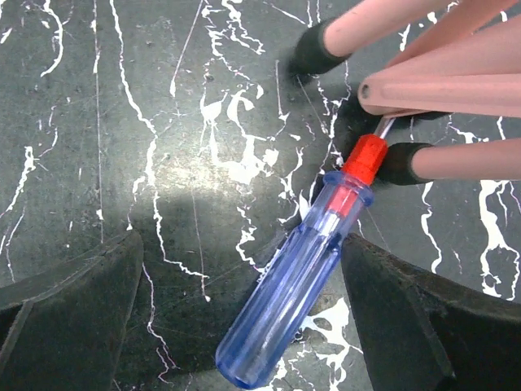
Question: how much distance between gripper fingers and the screwdriver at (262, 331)
Use centimeters.
Answer: Around 3.8 centimeters.

